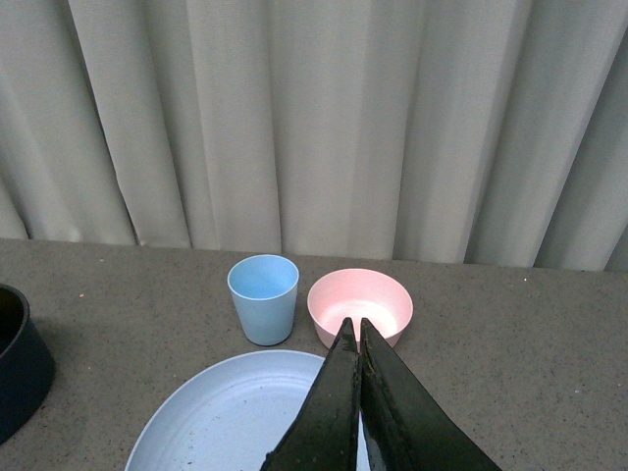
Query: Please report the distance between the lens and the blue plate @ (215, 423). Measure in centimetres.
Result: 36.5
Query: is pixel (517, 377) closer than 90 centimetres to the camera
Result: Yes.
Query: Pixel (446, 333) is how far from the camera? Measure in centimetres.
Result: 47.3
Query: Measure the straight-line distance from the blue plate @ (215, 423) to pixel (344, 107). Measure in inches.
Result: 14.7
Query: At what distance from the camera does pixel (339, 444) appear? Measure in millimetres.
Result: 61
